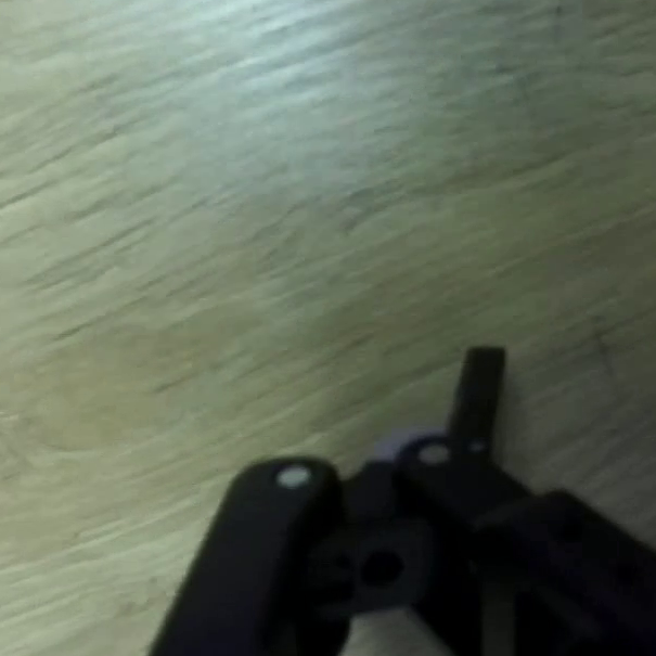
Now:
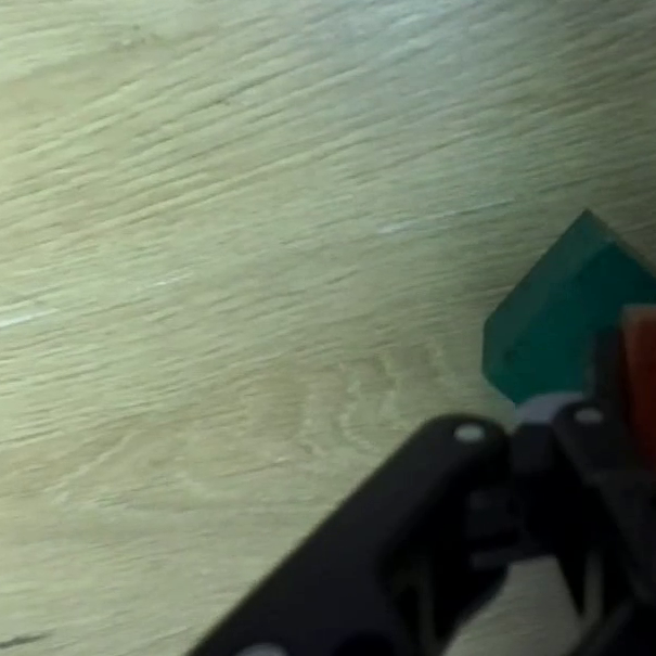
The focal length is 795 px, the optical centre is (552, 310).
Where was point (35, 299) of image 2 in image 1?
out of view
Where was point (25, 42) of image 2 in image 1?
[7, 629]
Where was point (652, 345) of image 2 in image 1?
moved
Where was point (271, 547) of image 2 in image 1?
out of view
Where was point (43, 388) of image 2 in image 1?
out of view
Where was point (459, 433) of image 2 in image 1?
on the gripper
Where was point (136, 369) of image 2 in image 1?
out of view
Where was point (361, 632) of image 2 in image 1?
on the gripper
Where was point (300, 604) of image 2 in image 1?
on the gripper
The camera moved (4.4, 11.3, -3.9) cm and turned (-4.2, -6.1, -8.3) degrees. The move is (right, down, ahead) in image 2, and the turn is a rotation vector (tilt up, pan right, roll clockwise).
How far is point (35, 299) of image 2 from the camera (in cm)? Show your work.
In image 1: out of view, so can't triangulate
Depth by eye ~ 24.2 cm
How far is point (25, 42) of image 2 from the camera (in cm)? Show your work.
In image 1: (7, 629)
Lens distortion: small
Corrected for the turn = (7, 629) rotated by (4.2, 6.1, 8.3) degrees = (101, 477)
Disparity in y = 477 - 42 = 435 px
Pixels from centre = 477 - 310 = 167 px
Depth = (focal length * move down - pixels from centre * move ahead) / disparity = (795 * 11.3 - 167 * (-3.9)) / 435 = (8983.5 - (-651.3)) / 435 = 9634.8 / 435 = 22.1 cm
